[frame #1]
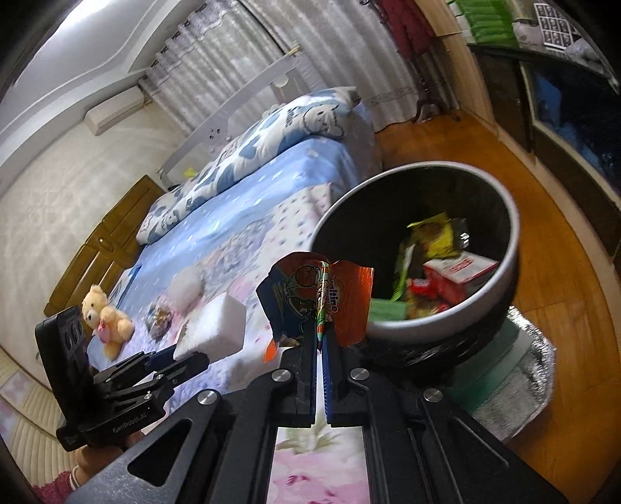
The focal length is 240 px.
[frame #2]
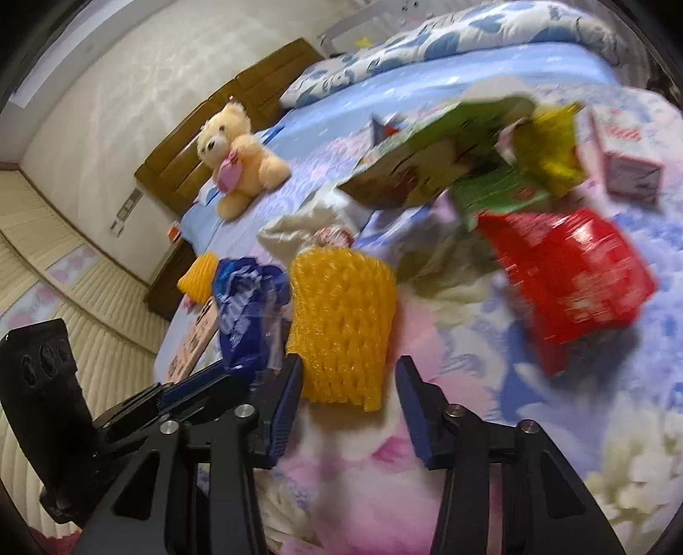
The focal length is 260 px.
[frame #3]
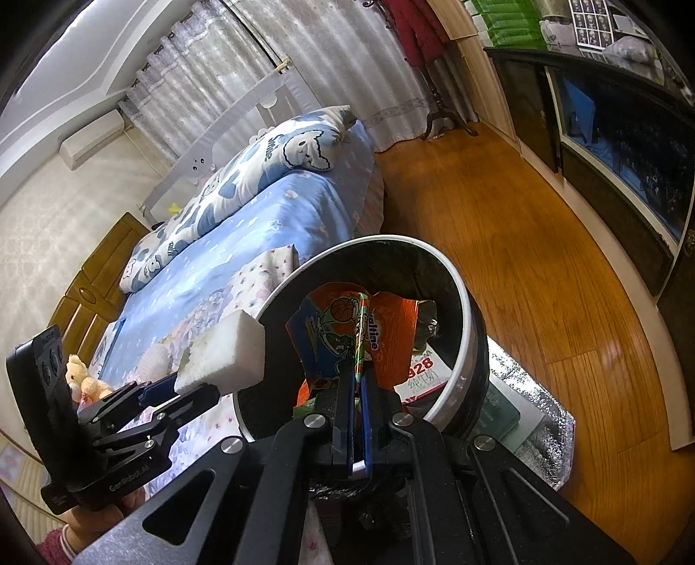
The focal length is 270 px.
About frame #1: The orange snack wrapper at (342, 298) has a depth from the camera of 13.7 centimetres.
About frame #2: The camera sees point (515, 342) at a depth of 10.5 centimetres.
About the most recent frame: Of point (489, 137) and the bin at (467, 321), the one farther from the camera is point (489, 137).
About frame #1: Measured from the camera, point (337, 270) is 13.9 centimetres away.
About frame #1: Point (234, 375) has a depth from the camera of 23.6 centimetres.
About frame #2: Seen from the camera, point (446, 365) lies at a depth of 12.1 centimetres.
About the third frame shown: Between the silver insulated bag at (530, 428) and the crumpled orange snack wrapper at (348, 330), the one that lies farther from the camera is the silver insulated bag.
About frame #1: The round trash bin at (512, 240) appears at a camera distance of 12.2 centimetres.
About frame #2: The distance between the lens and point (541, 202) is 9.9 centimetres.
